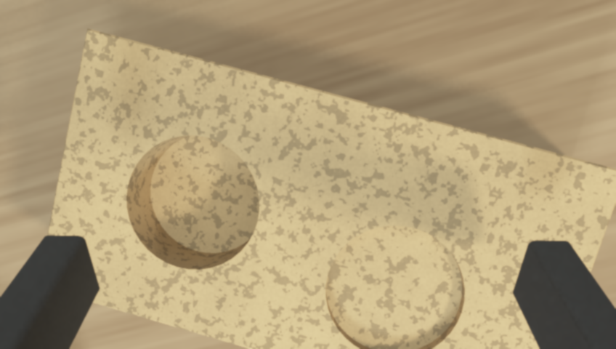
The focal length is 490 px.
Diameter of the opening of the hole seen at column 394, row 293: 3.7 centimetres
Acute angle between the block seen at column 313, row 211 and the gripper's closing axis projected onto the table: 14°
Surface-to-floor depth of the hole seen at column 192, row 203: 1.6 centimetres
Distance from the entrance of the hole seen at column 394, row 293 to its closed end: 0.3 centimetres
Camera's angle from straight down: 8°
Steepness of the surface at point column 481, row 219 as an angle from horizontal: 0°
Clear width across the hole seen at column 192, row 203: 3.7 centimetres
